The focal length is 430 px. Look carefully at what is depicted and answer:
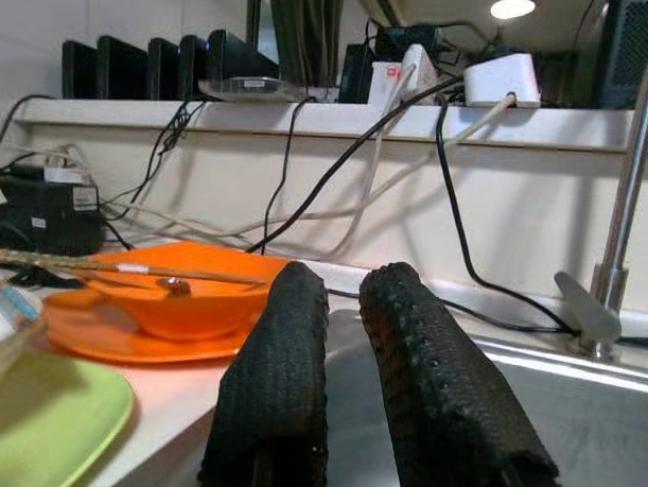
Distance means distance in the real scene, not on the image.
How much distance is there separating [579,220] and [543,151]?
85 mm

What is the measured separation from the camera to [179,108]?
616 millimetres

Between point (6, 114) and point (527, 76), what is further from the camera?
point (6, 114)

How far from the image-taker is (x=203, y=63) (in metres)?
0.683

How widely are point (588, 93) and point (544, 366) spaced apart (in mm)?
349

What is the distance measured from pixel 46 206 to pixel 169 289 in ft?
1.361

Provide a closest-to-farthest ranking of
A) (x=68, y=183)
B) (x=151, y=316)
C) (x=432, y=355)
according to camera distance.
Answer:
(x=432, y=355) < (x=151, y=316) < (x=68, y=183)

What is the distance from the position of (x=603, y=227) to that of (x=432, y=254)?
0.184 metres

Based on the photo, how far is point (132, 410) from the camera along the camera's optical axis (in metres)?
0.244

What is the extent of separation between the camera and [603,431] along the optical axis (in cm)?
39.3

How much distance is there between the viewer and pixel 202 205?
655mm

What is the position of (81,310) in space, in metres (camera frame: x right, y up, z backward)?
(-0.230, -0.064, -0.406)

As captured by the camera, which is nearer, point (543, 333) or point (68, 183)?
point (543, 333)

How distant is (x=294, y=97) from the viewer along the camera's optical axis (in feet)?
1.769

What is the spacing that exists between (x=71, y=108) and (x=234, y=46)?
0.976ft

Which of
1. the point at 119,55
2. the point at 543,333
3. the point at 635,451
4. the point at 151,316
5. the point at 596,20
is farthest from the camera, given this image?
the point at 119,55

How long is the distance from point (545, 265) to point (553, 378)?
136 mm

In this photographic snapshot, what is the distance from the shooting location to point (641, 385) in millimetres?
386

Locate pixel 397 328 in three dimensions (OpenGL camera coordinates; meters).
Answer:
(0.013, -0.015, -0.077)

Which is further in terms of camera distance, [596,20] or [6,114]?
[6,114]

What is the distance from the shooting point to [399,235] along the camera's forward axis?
0.549m

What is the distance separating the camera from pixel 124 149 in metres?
0.701

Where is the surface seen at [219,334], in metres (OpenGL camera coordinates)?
(-0.090, -0.079, -0.370)
